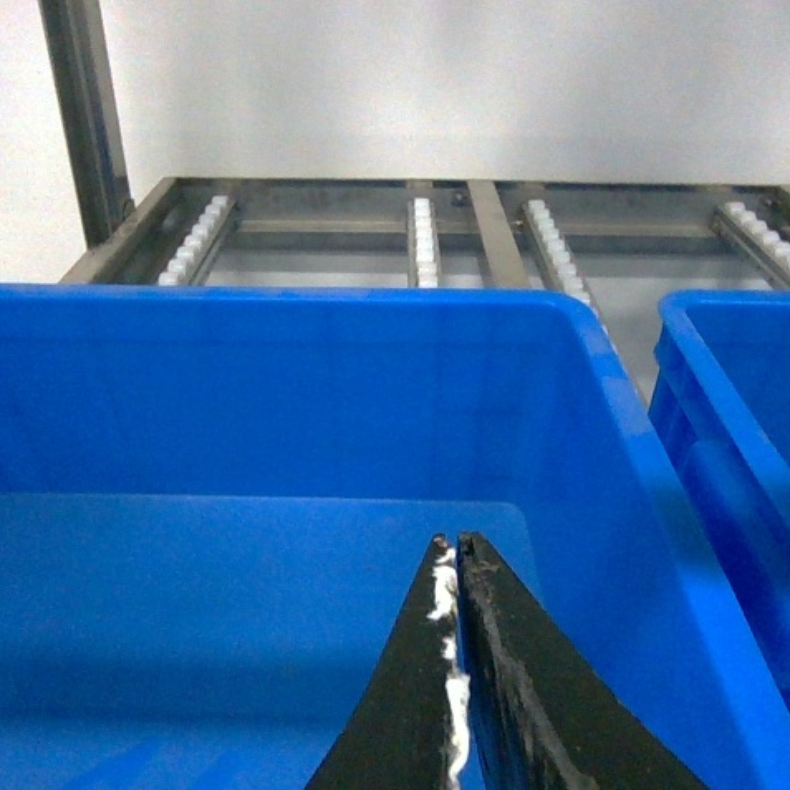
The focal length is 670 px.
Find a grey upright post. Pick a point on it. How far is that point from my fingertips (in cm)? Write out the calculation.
Where the fingertips would meet: pixel (454, 560), depth ≈ 10.0 cm
Grey upright post: pixel (80, 111), depth ≈ 76.8 cm
Ahead = object depth - fingertip depth = 76.8 - 10.0 = 66.8 cm
Right of the fingertips ≈ -37.4 cm
Down from the fingertips ≈ -36.9 cm
Straight-line distance = √(ahead² + right² + down²) = √(66.8² + (-37.4)² + (-36.9)²) = 85.0 cm
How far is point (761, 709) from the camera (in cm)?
18.9
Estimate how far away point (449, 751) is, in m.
0.074
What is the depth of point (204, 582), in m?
0.415
